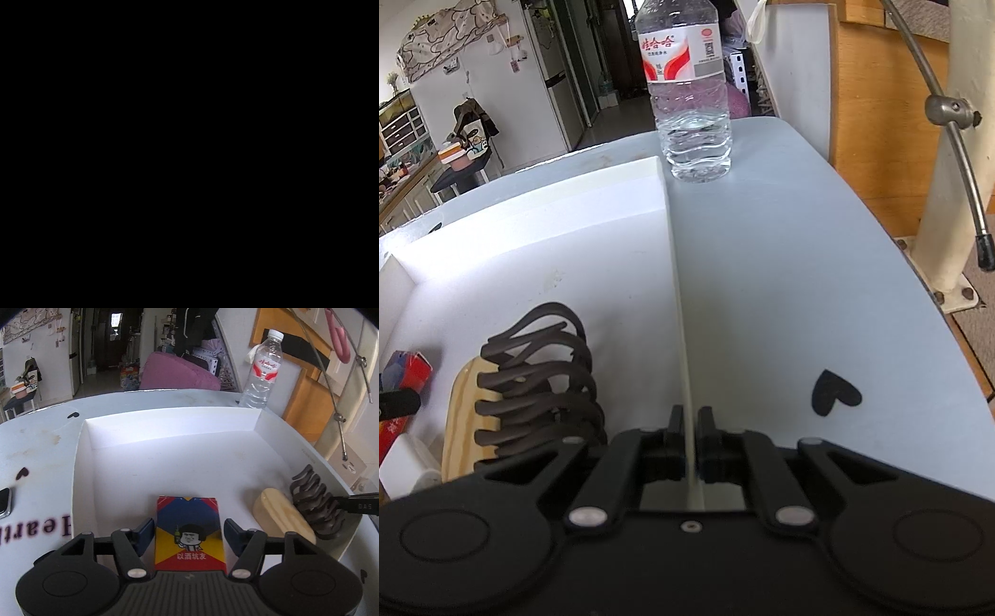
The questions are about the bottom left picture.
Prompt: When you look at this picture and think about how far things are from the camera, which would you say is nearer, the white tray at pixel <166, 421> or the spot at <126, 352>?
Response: the white tray at pixel <166, 421>

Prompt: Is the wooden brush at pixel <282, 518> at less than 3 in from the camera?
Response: no

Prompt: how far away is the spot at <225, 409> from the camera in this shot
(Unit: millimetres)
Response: ~266 mm

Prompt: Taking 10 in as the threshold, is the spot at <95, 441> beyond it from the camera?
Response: no

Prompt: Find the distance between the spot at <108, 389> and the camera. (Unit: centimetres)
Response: ~222 cm

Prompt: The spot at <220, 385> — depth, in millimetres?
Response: ~609 mm

